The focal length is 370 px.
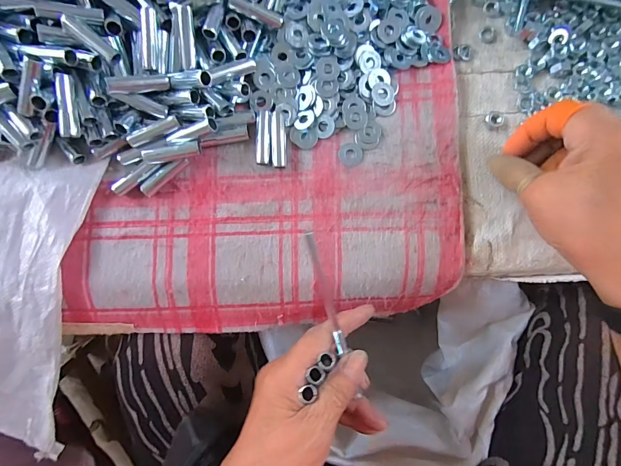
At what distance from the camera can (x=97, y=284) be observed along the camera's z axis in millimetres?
287

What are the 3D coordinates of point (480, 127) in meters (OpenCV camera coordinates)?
(0.139, -0.087, 0.301)

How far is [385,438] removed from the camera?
1.190 feet

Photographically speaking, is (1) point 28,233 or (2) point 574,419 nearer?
(1) point 28,233

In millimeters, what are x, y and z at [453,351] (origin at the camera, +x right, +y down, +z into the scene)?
(169, 141, 435)

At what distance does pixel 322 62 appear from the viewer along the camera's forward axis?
0.29 m

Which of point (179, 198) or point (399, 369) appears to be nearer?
point (179, 198)

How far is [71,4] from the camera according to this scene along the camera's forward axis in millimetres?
268

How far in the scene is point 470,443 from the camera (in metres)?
0.37

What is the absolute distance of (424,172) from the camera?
293mm

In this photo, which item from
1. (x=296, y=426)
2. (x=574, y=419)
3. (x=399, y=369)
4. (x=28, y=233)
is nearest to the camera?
(x=296, y=426)

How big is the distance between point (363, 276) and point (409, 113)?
138mm

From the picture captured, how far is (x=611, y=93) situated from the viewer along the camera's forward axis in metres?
0.29

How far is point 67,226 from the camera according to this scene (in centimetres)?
27.8

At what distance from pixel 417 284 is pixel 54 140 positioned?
305 mm

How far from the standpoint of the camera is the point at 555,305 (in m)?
0.35

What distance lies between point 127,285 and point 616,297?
336 millimetres

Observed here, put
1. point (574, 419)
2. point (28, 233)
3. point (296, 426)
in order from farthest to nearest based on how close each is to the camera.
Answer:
point (574, 419) > point (28, 233) > point (296, 426)

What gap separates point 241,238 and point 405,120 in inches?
6.42

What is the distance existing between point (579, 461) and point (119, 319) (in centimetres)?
40.0

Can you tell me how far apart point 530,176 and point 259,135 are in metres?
0.20

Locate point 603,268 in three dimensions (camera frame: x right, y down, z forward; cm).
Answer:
(18.0, 2.2, 22.5)

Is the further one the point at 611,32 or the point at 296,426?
the point at 611,32
